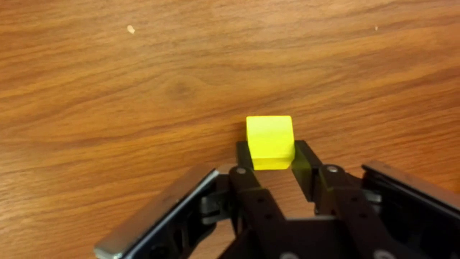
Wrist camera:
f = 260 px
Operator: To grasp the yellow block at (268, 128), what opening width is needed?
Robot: 2.9 cm
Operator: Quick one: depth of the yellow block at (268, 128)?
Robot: 16.6 cm
